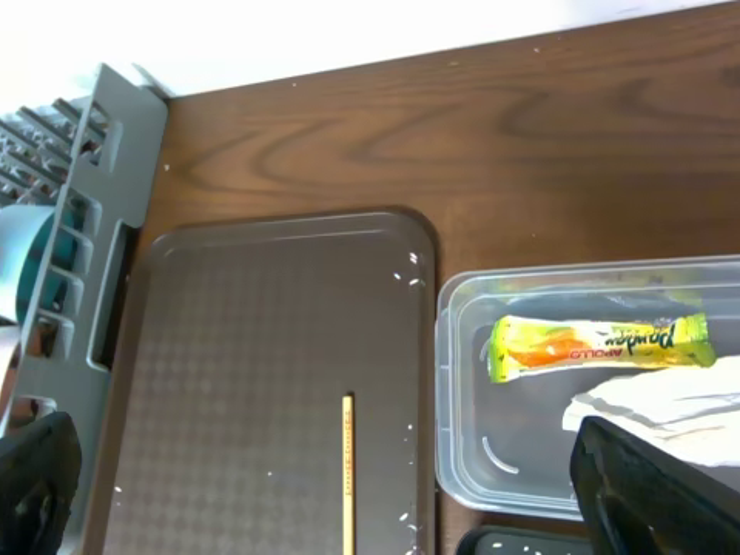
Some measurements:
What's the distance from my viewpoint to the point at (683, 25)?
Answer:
Its depth is about 43.5 centimetres.
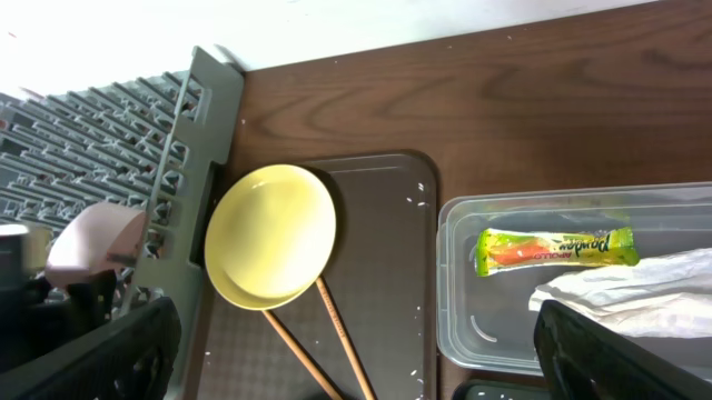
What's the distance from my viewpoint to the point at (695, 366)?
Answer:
Its depth is about 29.0 centimetres.
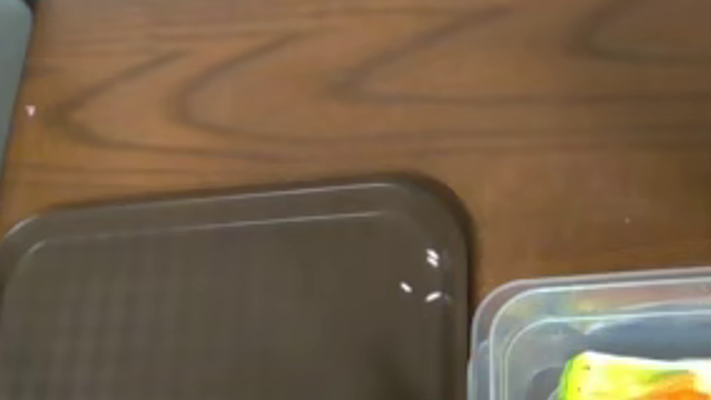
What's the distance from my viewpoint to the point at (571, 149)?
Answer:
Its depth is about 43.2 centimetres.
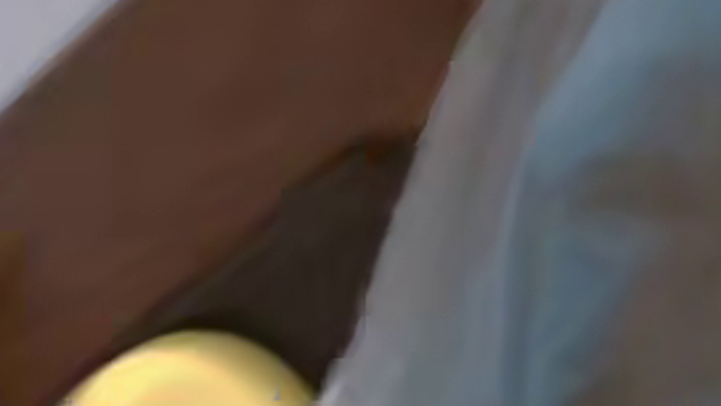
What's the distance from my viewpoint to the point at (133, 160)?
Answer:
Its depth is about 48.6 centimetres.
